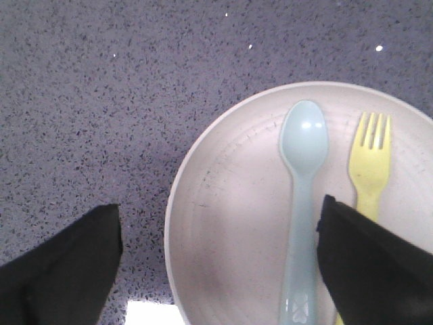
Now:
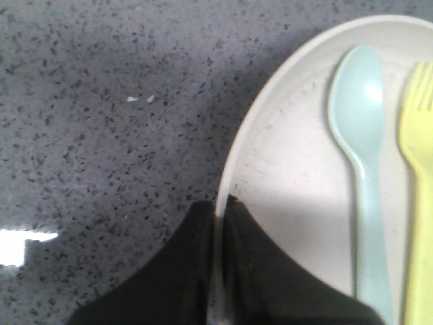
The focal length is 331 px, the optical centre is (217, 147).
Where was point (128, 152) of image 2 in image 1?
[175, 149]
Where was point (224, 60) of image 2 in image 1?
[229, 87]
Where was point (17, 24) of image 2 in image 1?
[114, 90]
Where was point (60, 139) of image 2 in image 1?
[137, 146]
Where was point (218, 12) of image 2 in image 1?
[223, 61]
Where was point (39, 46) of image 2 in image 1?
[125, 99]
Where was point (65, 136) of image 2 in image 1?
[140, 144]
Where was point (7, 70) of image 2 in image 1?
[110, 114]
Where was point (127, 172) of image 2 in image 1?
[175, 161]
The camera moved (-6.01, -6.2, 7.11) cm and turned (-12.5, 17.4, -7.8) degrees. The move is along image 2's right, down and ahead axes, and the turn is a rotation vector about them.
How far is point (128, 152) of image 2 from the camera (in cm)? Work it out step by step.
Same point in image 1: (175, 149)
Lens distortion: small
Corrected for the turn = (175, 149) rotated by (12.5, -17.4, 7.8) degrees = (68, 58)
Parallax in y = 58 - 152 = -94 px
Pixels from centre = 58 - 147 = -89 px
Depth = (focal length × move down - pixels from centre × move ahead) / parallax = (331 × (-6.2) - (-89) × 7.11) / (-94) = (-2052.2 - (-632.79)) / (-94) = -1419.41 / (-94) = 15.1 cm
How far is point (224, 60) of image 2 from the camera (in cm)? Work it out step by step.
Same point in image 1: (229, 87)
Lens distortion: small
Corrected for the turn = (229, 87) rotated by (12.5, -17.4, 7.8) degrees = (138, -1)
Parallax in x = 138 - 224 = -86 px
Pixels from centre = 138 - 217 = -79 px
Depth = (focal length × move right - pixels from centre × move ahead) / parallax = (331 × (-6.01) - (-79) × 7.11) / (-86) = (-1989.31 - (-561.69)) / (-86) = -1427.62 / (-86) = 16.6 cm
